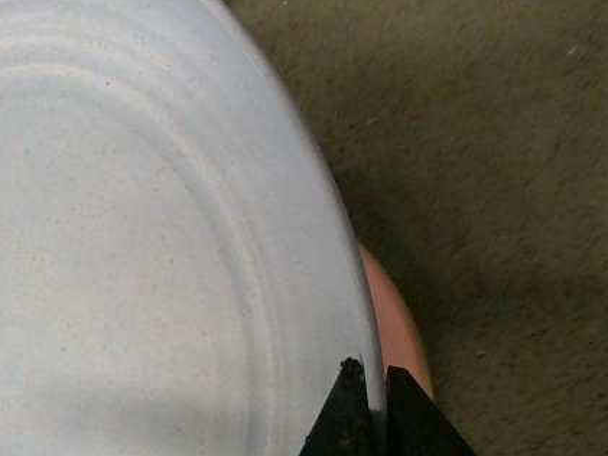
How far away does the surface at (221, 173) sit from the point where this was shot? 12.6 centimeters
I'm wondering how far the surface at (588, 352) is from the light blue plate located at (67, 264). 19.6 centimeters
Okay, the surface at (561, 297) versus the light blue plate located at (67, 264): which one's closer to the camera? The light blue plate located at (67, 264)
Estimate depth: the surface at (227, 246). 12.6 centimeters
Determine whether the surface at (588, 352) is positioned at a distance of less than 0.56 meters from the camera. Yes
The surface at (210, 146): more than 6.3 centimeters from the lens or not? Yes
